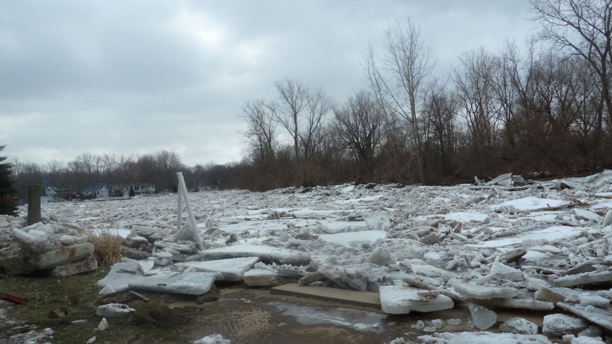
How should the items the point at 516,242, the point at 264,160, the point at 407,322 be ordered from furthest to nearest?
the point at 264,160
the point at 516,242
the point at 407,322

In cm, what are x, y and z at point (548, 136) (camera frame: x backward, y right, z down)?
(-1606, 1045, -153)

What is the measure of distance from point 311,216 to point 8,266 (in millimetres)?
7206

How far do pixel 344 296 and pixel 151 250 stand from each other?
4.01 m

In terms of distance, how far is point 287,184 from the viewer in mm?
33969

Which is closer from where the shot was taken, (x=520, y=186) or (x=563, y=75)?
(x=520, y=186)

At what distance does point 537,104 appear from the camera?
2095 cm

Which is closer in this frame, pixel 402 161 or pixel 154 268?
pixel 154 268

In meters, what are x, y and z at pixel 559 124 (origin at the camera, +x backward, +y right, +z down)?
(-16.81, 11.46, -2.15)

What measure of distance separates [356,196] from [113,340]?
49.7ft

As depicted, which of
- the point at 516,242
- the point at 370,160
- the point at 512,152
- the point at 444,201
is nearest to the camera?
the point at 516,242

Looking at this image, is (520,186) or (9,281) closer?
(9,281)

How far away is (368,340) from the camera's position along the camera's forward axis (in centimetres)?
266

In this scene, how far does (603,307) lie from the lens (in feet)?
8.70

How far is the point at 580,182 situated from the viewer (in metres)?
12.0

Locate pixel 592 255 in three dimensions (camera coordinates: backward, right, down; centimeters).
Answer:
(-405, 311, 90)

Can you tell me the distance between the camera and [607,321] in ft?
7.95

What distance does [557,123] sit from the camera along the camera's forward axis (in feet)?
55.5

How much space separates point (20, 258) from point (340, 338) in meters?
4.36

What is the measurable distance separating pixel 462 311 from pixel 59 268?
4.78 metres

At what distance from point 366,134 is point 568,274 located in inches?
1211

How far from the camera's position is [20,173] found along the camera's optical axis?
173 feet

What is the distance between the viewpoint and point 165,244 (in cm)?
602
